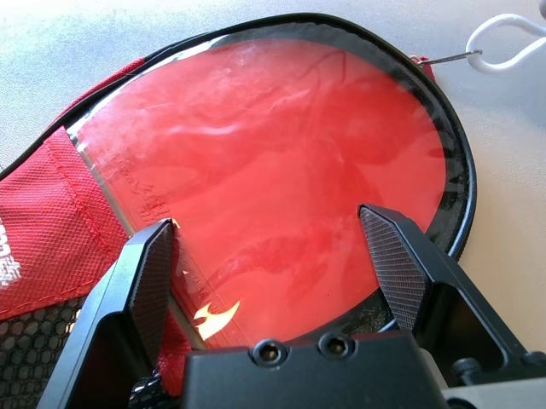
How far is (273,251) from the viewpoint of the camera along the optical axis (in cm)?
13.0

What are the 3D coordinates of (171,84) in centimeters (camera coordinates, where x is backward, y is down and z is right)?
(-16.3, -5.9, -4.7)

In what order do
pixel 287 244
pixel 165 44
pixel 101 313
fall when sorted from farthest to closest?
pixel 165 44, pixel 287 244, pixel 101 313

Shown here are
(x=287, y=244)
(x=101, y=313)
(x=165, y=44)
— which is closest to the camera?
(x=101, y=313)

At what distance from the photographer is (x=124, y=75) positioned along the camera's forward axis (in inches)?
6.48

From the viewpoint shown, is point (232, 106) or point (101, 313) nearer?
point (101, 313)

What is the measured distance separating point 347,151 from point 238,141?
4.9cm

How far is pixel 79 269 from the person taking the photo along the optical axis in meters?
0.13

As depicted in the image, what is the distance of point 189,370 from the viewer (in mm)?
60

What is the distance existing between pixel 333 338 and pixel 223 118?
0.12 m

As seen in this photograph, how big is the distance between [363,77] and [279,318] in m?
0.12

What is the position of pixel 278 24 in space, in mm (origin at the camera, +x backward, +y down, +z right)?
(-179, -97, 5)

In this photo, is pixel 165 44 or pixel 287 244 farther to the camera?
pixel 165 44

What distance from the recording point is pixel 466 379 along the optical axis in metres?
0.06

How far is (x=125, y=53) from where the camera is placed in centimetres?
19.2

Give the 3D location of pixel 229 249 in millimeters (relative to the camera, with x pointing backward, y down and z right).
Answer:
(-130, 17, -15)

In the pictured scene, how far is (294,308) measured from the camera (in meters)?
0.12

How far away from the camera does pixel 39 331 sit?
0.12 metres

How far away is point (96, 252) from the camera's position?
128mm

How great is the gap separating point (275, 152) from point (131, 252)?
0.08 metres

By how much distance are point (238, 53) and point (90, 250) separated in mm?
118

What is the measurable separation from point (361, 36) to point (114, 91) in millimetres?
128
